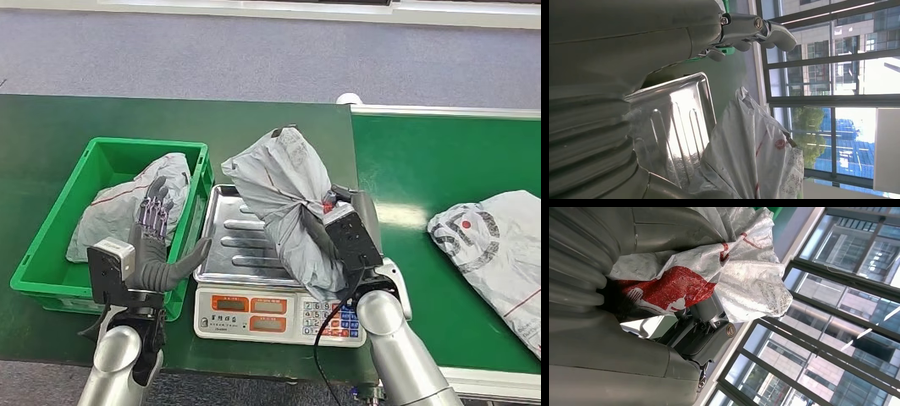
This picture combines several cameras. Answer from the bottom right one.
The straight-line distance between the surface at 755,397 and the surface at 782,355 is 0.76 meters.
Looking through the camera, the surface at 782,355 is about 2.71 meters away.
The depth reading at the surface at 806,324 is 2.73 meters.
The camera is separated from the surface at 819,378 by 2.42 meters.
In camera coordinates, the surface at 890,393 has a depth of 2.09 meters.
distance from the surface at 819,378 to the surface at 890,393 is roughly 0.73 meters
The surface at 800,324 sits 2.76 meters from the camera.
